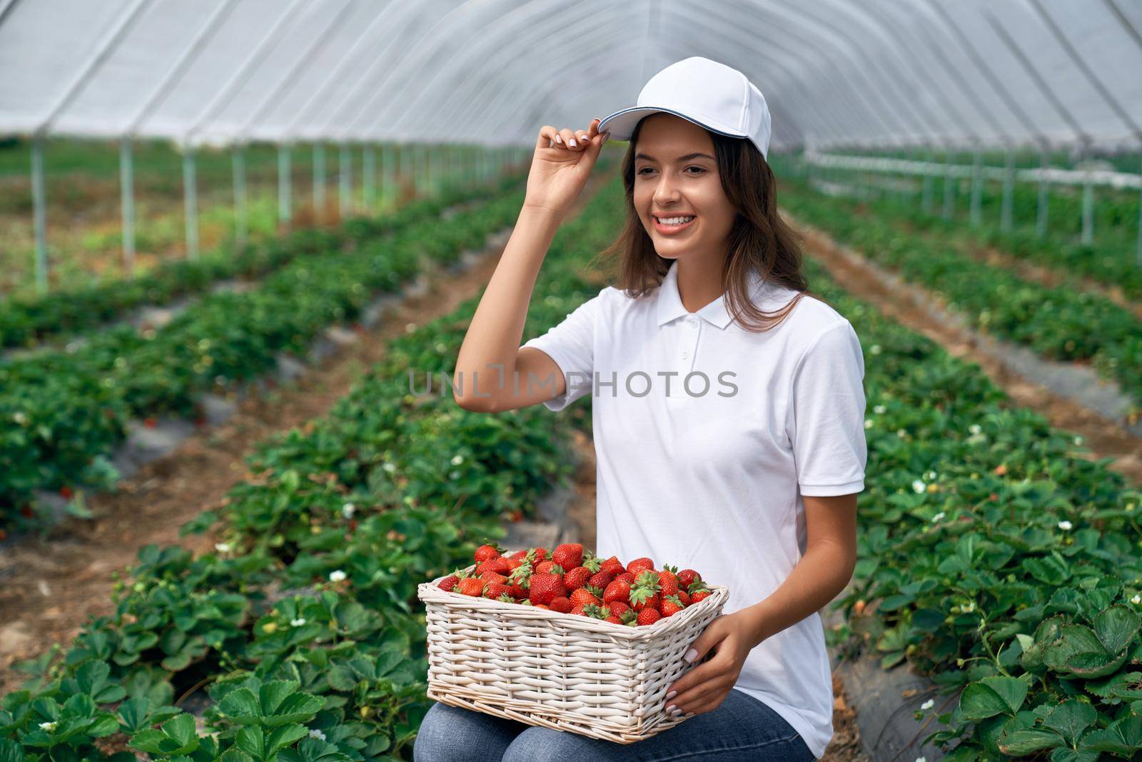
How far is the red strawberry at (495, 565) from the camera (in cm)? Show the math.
Edge pixels: (476, 565), (511, 567)
Actual size ≈ 5.5 cm
Size in the image = √((511 - 476)² + (567 - 565)²) = 35 px
Focal length ≈ 1040 px
Depth = focal length · actual size / size in the image = 1040 · 5.5 / 35 = 163.4 cm
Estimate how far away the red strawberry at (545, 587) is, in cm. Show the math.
Edge pixels: (529, 589), (566, 589)
Actual size ≈ 5.5 cm
Size in the image = 566 - 529 = 37 px
Depth = focal length · actual size / size in the image = 1040 · 5.5 / 37 = 154.6 cm
